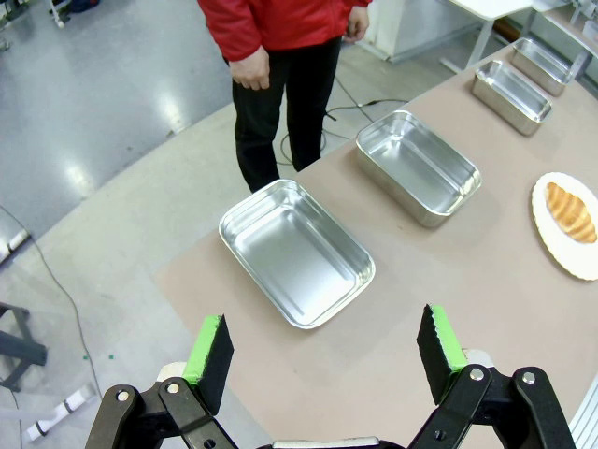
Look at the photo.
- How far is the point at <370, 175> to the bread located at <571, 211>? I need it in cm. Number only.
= 37.6
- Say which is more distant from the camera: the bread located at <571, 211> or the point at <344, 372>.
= bread located at <571, 211>
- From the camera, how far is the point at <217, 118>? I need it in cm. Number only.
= 179.7
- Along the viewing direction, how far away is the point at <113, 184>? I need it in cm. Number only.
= 159.9
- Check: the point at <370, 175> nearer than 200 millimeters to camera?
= no
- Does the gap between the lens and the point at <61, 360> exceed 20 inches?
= yes
